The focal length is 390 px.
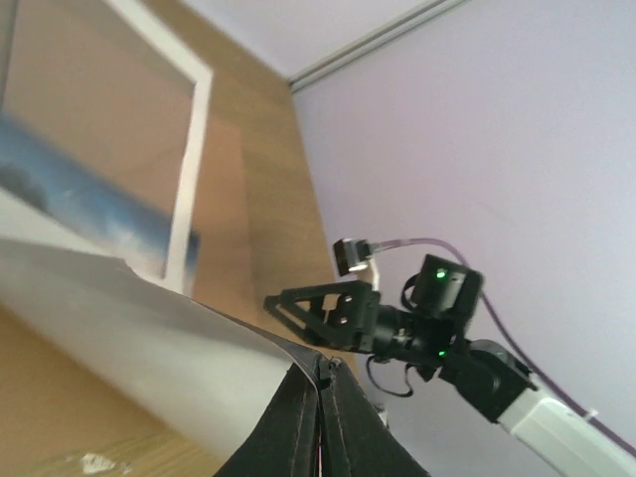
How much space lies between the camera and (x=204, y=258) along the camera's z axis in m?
0.463

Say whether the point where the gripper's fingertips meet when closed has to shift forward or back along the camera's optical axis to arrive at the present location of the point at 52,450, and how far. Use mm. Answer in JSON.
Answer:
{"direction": "forward", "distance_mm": 181}

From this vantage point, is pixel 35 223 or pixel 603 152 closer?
pixel 35 223

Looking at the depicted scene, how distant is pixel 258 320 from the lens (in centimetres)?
52.1

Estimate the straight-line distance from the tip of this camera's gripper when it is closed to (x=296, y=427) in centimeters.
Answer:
3.2

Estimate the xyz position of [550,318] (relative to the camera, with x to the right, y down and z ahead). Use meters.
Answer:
(0.386, 0.125, 0.639)

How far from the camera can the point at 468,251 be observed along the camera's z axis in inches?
27.83

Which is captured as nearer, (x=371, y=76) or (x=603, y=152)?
(x=603, y=152)

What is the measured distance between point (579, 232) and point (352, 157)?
0.434 metres

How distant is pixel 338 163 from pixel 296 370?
77.8cm

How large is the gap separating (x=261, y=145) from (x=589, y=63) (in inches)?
21.76

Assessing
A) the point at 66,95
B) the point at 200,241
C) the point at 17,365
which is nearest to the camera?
the point at 17,365

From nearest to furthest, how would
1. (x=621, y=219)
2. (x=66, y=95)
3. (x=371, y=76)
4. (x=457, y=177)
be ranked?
(x=66, y=95)
(x=621, y=219)
(x=457, y=177)
(x=371, y=76)

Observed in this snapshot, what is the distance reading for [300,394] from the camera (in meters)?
0.075

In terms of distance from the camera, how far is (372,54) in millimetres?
811

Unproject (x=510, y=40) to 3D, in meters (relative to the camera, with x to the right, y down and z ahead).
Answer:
(0.344, -0.360, 0.686)

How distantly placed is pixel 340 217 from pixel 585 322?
0.470m

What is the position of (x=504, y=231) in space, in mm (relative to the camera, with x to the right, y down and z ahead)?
(329, -20, 681)

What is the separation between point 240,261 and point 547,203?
0.513 meters

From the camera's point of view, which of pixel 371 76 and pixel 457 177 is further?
pixel 371 76

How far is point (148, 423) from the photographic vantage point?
343 millimetres

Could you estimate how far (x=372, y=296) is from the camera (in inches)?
15.03

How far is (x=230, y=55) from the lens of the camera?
2.148 feet

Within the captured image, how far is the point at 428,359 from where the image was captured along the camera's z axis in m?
0.424

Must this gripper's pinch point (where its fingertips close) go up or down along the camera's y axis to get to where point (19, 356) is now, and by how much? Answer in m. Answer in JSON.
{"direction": "down", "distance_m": 0.047}

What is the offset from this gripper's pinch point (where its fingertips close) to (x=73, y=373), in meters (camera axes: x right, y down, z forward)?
(-0.191, 0.068, 0.206)

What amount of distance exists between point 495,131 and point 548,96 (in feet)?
0.314
